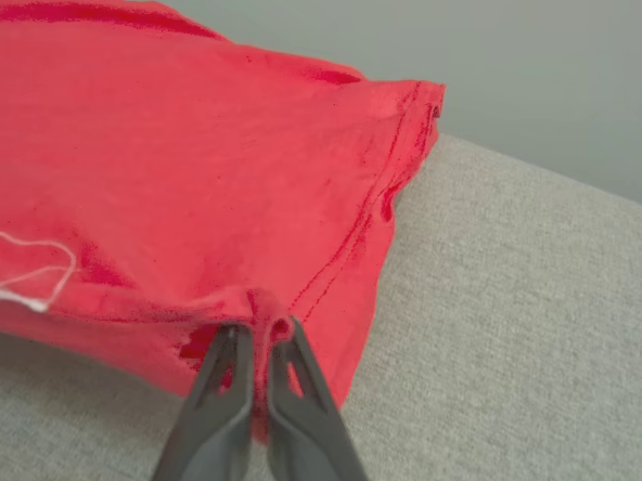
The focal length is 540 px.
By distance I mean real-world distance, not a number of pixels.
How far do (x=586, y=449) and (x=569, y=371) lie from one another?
0.105 ft

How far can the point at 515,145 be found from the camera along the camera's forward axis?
51.9cm

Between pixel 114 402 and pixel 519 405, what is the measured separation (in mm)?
147

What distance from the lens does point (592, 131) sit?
1.592ft

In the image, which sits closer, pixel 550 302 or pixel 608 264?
pixel 550 302

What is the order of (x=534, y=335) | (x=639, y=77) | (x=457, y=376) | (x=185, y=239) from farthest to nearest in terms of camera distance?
(x=639, y=77) → (x=534, y=335) → (x=457, y=376) → (x=185, y=239)

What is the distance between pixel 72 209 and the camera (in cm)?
18.0

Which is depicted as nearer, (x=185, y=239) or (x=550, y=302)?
(x=185, y=239)

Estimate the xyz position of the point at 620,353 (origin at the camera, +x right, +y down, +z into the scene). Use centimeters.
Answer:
(12.2, 4.7, 23.6)

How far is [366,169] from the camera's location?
23.6cm

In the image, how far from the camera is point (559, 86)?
472mm

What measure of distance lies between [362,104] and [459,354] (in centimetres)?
13.0

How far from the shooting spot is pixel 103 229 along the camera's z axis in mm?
176

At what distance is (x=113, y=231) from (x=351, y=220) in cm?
9.0

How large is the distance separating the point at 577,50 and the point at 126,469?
0.445 meters

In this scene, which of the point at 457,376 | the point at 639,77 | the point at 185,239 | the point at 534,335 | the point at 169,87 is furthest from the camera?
the point at 639,77

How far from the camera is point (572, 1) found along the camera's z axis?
0.427 metres

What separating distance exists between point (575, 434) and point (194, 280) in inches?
5.86

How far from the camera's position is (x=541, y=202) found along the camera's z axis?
0.305 metres

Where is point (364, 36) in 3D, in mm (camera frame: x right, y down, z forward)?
(37, -183, 505)

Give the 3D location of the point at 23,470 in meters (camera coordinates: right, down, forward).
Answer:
(-0.092, 0.072, 0.149)

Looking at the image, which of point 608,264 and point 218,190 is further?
point 608,264

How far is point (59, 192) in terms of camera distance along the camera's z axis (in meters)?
0.188
